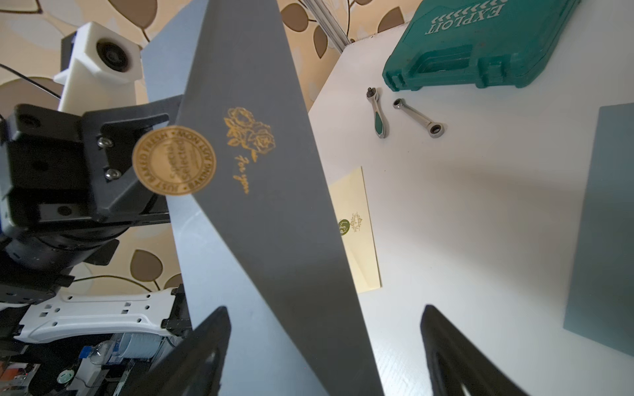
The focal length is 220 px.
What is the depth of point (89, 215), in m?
0.15
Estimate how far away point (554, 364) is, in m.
0.18
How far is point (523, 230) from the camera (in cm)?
23.4
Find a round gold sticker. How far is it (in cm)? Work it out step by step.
Pixel: (174, 160)
Edge pixels: (165, 127), (183, 194)
Apparent span = sqrt((183 - 165)^2 + (194 - 127)^2) = 69 px
True span ≈ 2.8 cm
Distance = focal length * true span / apparent span = 220 * 2.8 / 69 = 8.9 cm
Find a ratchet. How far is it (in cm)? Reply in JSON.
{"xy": [378, 117], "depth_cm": 45.2}
